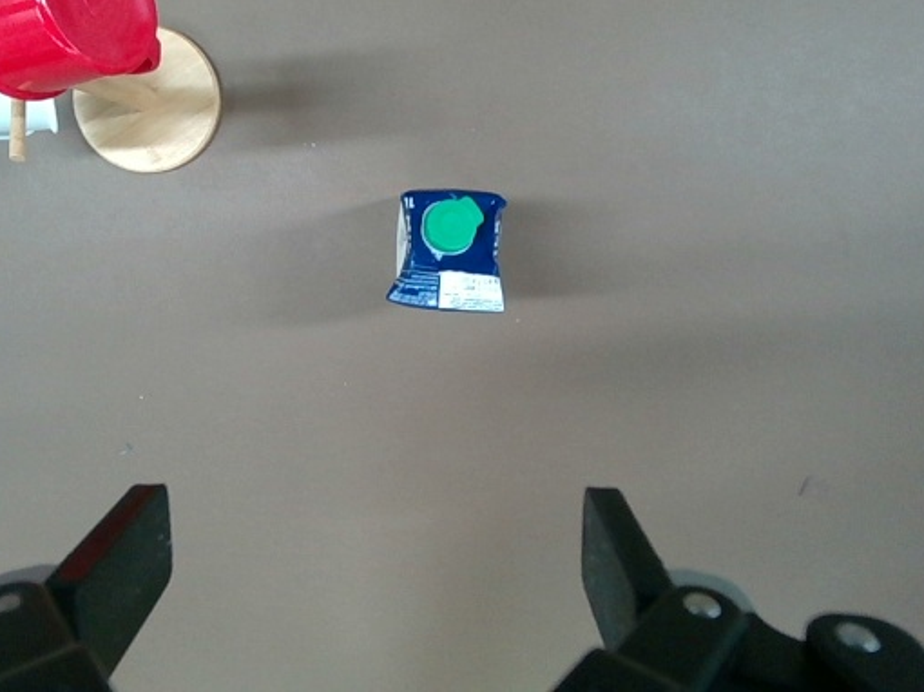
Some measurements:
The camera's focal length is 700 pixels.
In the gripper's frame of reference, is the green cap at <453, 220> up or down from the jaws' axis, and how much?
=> Up: 6.6 centimeters
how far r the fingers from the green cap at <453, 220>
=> Approximately 26.6 centimeters
